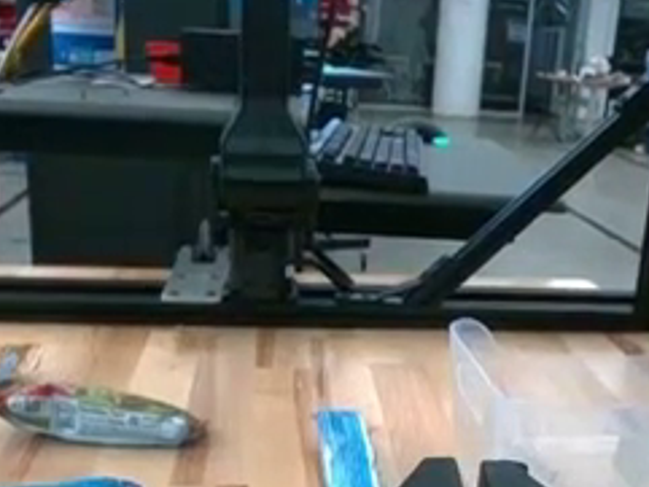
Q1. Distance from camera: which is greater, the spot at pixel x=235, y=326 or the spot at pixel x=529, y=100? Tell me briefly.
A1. Looks like the spot at pixel x=529, y=100.

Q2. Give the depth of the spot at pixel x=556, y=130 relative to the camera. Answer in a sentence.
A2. That's 4.35m.

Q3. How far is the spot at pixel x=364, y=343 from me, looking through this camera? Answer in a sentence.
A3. I'd estimate 0.72m.

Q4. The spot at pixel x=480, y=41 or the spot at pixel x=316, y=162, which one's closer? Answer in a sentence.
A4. The spot at pixel x=316, y=162 is nearer the lens.

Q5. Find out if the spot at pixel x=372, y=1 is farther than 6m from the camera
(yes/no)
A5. No.

